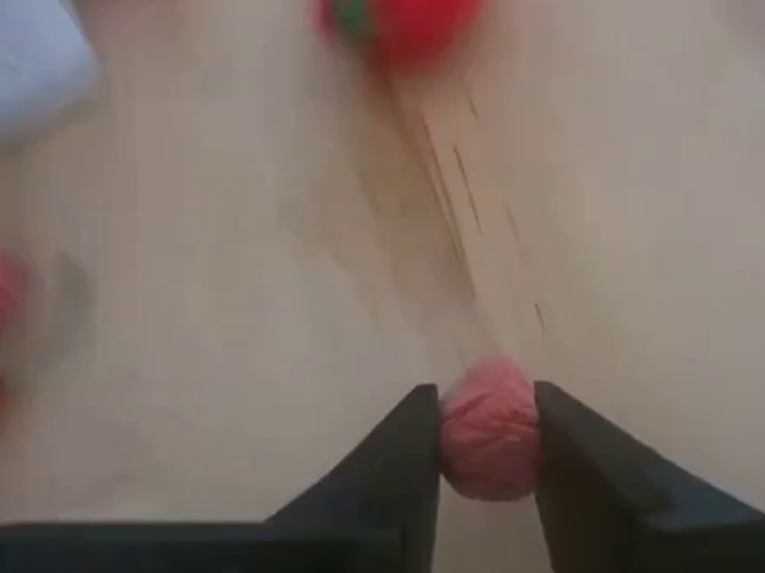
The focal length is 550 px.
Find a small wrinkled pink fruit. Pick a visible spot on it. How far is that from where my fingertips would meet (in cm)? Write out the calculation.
Where the fingertips would meet: at (487, 400), depth: about 10.9 cm
Small wrinkled pink fruit: at (488, 443), depth: about 9.2 cm
Forward = object depth - fingertip depth = 9.2 - 10.9 = -1.7 cm
Right of the fingertips: about -0.2 cm
Down from the fingertips: about 0.4 cm
Total distance = sqrt(forward^2 + right^2 + down^2) = sqrt((-1.7)^2 + (-0.2)^2 + 0.4^2) = 1.8 cm
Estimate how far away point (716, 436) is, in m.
0.131
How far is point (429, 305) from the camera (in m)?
0.151
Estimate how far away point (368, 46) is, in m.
0.158
